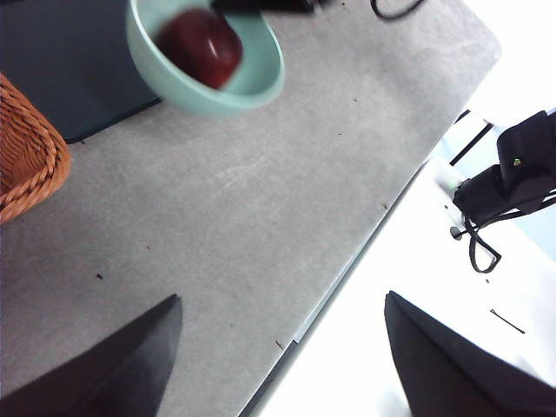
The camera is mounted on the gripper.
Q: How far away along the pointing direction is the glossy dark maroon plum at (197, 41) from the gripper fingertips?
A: The glossy dark maroon plum at (197, 41): 24.2 centimetres.
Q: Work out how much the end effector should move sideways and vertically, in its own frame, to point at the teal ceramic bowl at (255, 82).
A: It's 2.8 centimetres left and 5.3 centimetres up.
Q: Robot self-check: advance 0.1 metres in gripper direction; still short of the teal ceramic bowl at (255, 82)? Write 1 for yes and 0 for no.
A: 1
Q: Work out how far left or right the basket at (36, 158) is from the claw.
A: 17.2 centimetres left, approximately.
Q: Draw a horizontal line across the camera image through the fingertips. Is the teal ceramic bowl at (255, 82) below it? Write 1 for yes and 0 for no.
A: 0.
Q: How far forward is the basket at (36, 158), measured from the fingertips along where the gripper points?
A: That'd be 16.3 centimetres.
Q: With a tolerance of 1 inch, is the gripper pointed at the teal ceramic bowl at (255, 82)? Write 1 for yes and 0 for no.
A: 0
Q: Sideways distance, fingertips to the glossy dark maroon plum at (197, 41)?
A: I'd say 7.1 centimetres left.
